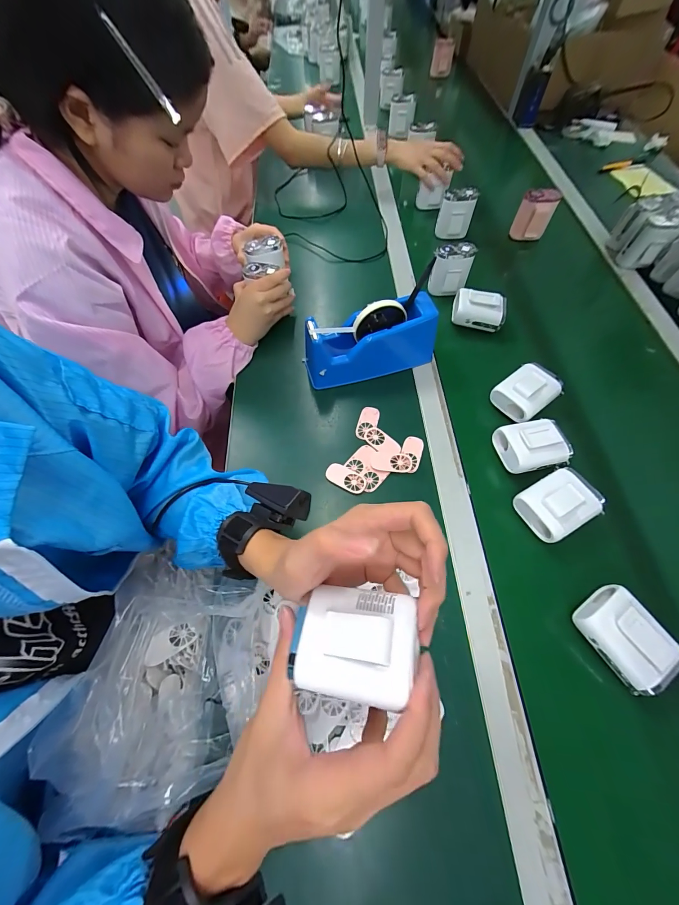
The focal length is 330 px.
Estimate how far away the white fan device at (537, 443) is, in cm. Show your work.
Edges: (497, 453), (566, 438)
Physical size ≈ 9.6 cm
Size in the image = √((566 - 497)² + (453 - 438)²) = 71 px
Distance from the camera = focal length · physical size / size in the image = 330 · 9.6 / 71 = 44.6 cm
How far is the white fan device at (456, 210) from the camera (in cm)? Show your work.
Edges: (464, 187), (447, 240)
Physical size ≈ 11.4 cm
Size in the image = √((464 - 447)² + (240 - 187)²) = 56 px
Distance from the camera = focal length · physical size / size in the image = 330 · 11.4 / 56 = 67.2 cm
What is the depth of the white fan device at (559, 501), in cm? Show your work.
Edges: (528, 527), (590, 485)
Physical size ≈ 9.4 cm
Size in the image = √((590 - 528)² + (527 - 485)²) = 75 px
Distance from the camera = focal length · physical size / size in the image = 330 · 9.4 / 75 = 41.4 cm
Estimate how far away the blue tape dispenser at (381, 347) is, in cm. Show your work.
Edges: (305, 356), (437, 325)
Physical size ≈ 21.1 cm
Size in the image = √((437 - 305)² + (356 - 325)²) = 136 px
Distance from the camera = focal length · physical size / size in the image = 330 · 21.1 / 136 = 51.2 cm
